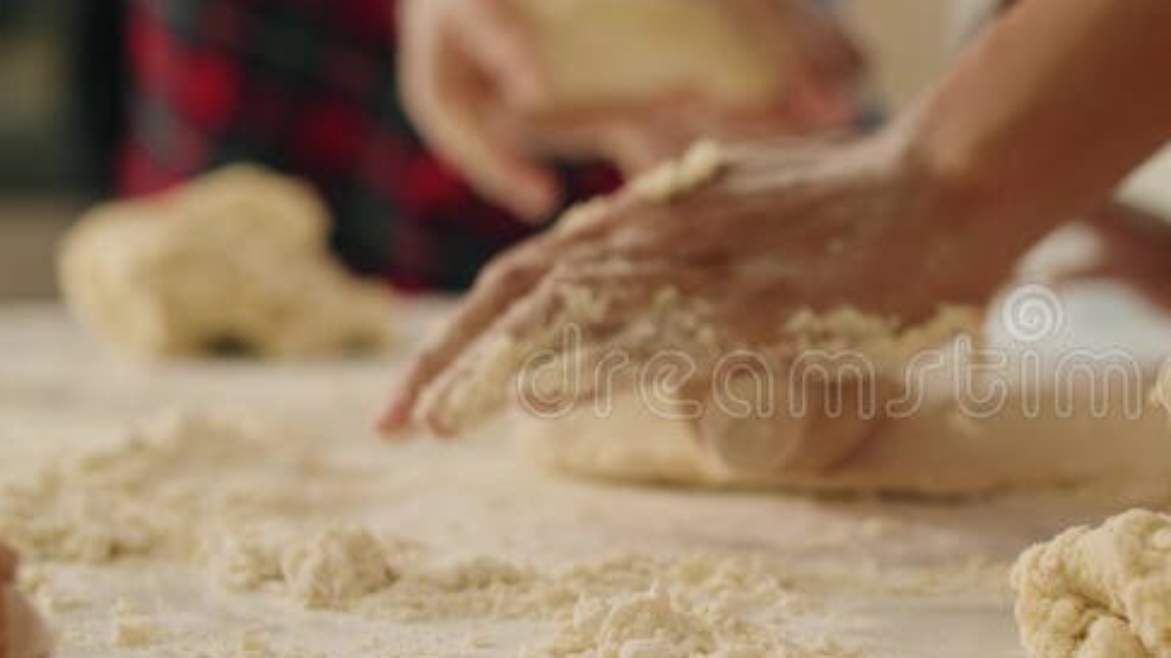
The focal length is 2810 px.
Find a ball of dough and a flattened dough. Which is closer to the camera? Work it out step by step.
Ball of dough: at (220, 273), depth ≈ 137.7 cm
Flattened dough: at (895, 447), depth ≈ 100.9 cm
Comparison: 100.9 < 137.7
Answer: flattened dough
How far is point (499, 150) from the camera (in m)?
1.54
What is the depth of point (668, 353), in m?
0.92
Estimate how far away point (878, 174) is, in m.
0.93
